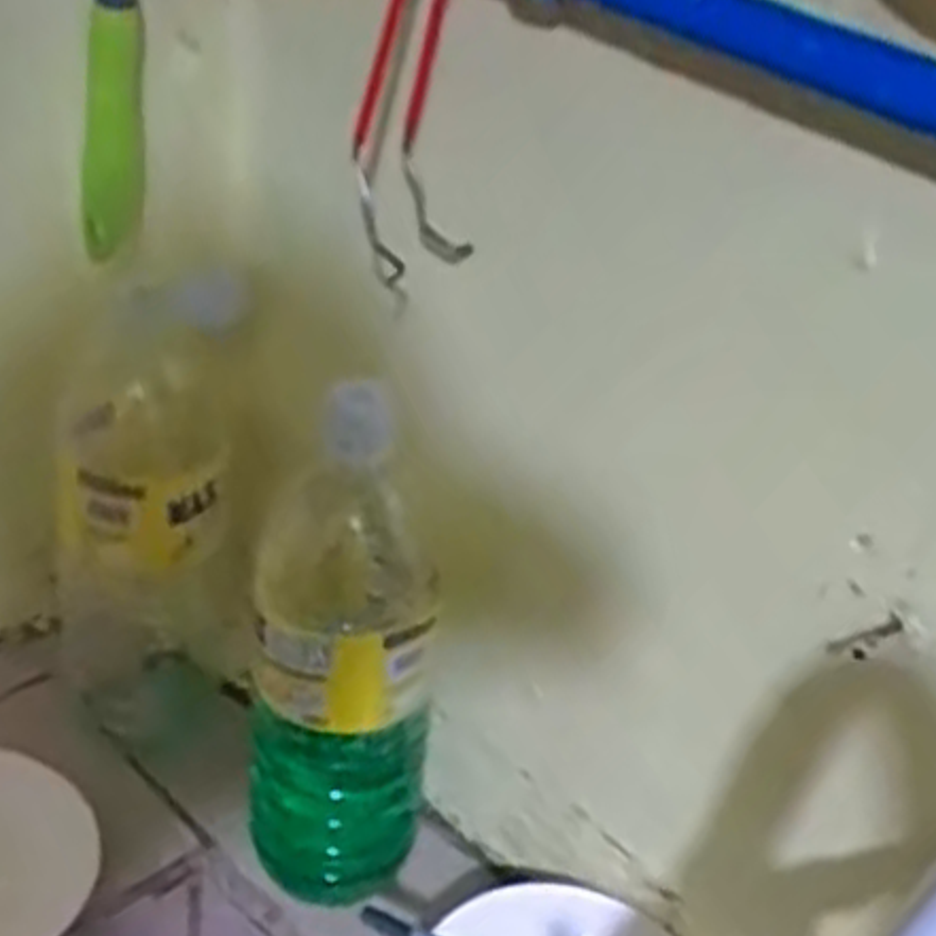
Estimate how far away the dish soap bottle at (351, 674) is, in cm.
66.5
